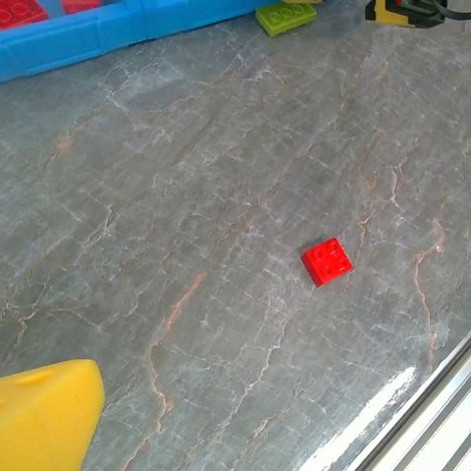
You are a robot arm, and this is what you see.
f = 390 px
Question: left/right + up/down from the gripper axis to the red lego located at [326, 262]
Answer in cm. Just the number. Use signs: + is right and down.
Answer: [2.8, 9.2]

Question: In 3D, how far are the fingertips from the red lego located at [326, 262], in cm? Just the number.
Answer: 24.0

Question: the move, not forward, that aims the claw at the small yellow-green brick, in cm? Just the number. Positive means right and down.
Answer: [-1.8, -10.3]

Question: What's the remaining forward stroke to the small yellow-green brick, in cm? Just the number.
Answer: 41.5

